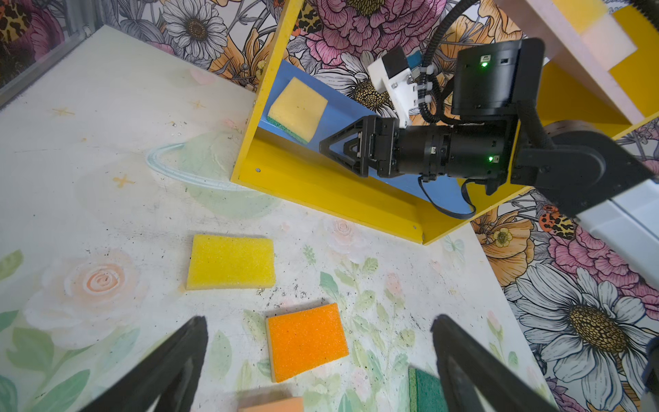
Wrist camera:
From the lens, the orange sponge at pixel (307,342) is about 32.2 centimeters away.
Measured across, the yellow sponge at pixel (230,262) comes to 6.7 centimeters.
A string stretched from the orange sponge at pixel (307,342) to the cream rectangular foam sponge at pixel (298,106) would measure 32.2 centimeters.
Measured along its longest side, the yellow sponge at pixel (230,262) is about 11.2 centimeters.
